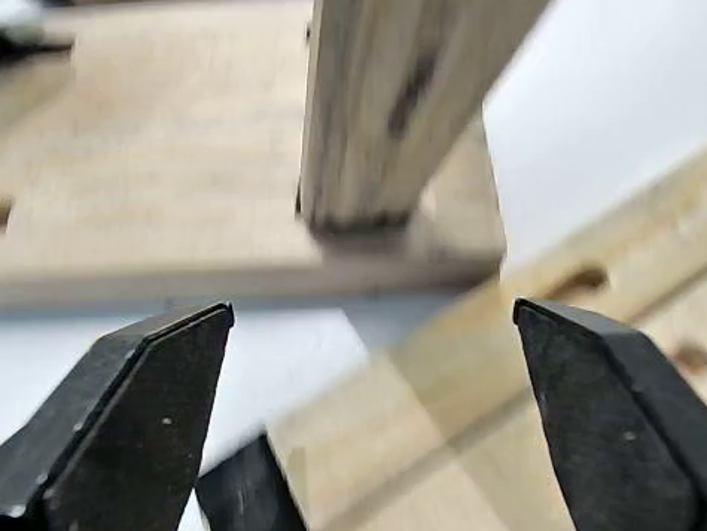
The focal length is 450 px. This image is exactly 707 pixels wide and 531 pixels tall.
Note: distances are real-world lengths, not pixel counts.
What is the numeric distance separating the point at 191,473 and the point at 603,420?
0.07 meters

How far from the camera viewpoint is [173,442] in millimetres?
75

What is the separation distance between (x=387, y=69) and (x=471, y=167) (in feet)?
0.28

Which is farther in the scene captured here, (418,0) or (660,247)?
(660,247)

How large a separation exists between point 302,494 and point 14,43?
8.97 inches

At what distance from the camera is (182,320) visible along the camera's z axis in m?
0.09

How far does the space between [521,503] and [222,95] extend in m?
0.18

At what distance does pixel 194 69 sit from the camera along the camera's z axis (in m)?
0.19

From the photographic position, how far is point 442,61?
8.5cm

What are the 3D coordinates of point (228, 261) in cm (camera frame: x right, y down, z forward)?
(-4.1, -0.1, 15.2)

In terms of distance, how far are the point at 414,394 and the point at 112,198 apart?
12.6 centimetres

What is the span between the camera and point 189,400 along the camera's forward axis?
0.08 meters

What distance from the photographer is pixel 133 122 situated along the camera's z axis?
0.602 feet

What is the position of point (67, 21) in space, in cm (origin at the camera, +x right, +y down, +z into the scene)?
(-13.0, -11.1, 21.8)

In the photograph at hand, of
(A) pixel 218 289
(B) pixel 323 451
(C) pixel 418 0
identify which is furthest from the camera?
(A) pixel 218 289

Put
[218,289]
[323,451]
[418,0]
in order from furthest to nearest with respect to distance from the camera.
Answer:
[218,289] → [323,451] → [418,0]

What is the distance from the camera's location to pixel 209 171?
16.9 cm

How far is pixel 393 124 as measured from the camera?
10.1cm

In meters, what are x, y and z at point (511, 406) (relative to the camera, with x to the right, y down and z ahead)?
(0.046, 0.041, 0.127)

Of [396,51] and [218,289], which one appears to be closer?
[396,51]

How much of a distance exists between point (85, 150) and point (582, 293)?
187mm

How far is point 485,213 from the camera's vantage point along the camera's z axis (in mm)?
154

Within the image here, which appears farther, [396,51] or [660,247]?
[660,247]
